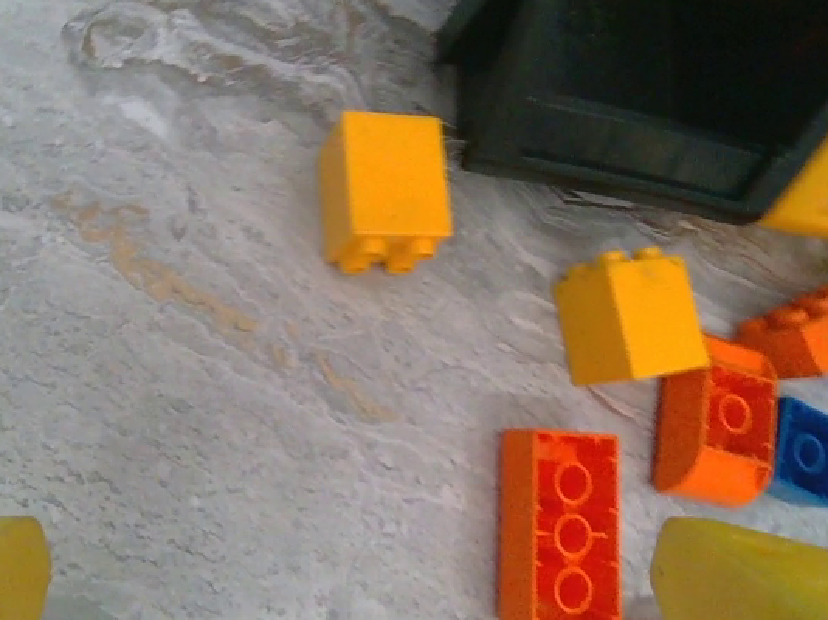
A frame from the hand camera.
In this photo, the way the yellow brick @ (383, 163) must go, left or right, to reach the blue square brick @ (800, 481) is right.
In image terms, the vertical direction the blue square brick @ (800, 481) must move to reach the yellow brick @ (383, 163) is up.
